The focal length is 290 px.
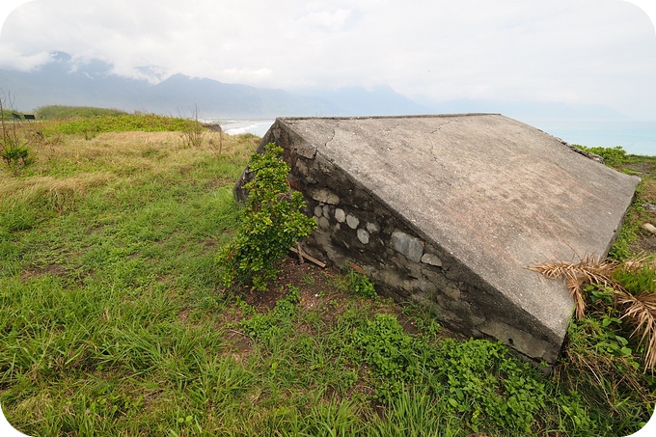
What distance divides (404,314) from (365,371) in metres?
0.65

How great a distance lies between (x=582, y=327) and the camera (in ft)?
6.41

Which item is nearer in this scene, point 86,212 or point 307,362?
point 307,362

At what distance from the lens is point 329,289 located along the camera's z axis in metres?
2.80

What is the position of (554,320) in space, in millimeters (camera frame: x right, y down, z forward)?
(1472, 666, 1874)

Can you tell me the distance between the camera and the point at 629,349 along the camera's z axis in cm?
178

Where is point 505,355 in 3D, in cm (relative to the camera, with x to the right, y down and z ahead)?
(125, 96, 202)

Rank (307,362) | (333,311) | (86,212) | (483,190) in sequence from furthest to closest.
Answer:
(86,212)
(483,190)
(333,311)
(307,362)

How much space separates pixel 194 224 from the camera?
419 cm

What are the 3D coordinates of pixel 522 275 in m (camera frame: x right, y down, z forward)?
(1.44, 0.42, 2.13)

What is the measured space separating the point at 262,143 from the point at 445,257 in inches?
101

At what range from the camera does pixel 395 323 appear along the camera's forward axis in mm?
2273

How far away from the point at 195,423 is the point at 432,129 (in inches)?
185

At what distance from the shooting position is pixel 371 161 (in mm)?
2979

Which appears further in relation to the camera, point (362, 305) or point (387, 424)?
point (362, 305)

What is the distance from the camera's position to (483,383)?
1852 millimetres

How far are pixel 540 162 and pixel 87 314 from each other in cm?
598

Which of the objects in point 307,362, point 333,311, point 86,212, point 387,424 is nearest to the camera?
point 387,424

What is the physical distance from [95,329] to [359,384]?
205 cm

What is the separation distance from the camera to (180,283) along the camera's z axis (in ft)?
9.53

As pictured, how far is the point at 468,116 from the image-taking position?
7.04 meters

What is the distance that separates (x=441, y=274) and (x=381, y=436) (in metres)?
1.17

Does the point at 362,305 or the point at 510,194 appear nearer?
the point at 362,305
